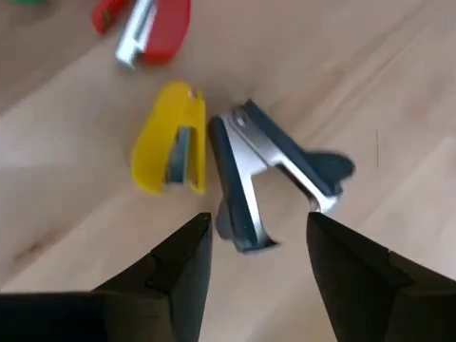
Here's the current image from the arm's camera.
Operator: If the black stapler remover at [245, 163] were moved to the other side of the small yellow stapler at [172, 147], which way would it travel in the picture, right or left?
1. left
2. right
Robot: 1.
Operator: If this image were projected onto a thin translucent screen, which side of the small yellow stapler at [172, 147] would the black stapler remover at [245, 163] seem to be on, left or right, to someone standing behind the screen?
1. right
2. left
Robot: 2.
